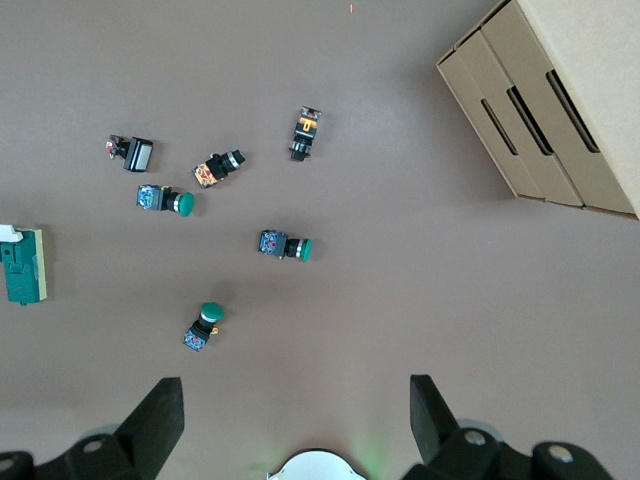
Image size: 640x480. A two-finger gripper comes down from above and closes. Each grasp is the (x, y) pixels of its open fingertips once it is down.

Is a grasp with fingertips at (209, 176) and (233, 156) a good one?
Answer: No

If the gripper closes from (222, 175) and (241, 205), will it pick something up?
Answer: No

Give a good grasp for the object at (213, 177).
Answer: [[210, 150], [232, 181]]

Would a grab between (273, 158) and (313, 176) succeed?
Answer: No

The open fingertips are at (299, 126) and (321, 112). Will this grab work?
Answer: No

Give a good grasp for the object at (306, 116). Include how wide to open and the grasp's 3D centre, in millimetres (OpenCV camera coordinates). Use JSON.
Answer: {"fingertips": [[289, 131], [320, 142]], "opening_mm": 50, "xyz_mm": [-27, -159, 588]}

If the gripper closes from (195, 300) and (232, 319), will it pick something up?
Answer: Yes

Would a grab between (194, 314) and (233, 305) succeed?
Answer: No

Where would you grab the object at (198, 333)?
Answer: [[191, 315], [222, 332]]

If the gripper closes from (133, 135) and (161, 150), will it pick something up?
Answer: Yes

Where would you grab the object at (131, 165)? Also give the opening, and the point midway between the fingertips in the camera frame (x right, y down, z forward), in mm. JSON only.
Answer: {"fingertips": [[135, 177], [147, 132]], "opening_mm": 73, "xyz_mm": [-281, -134, 598]}

